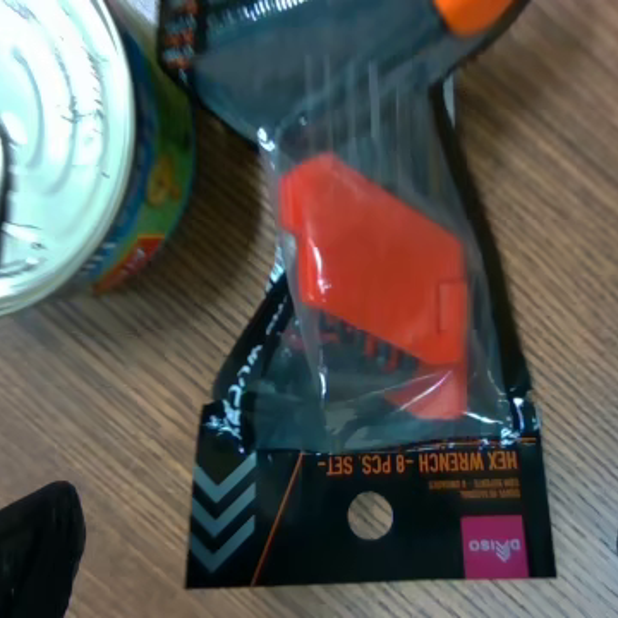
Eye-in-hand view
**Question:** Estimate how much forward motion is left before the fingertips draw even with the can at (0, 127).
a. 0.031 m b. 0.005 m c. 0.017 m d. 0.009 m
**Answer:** a

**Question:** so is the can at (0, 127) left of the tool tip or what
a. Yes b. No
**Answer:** a

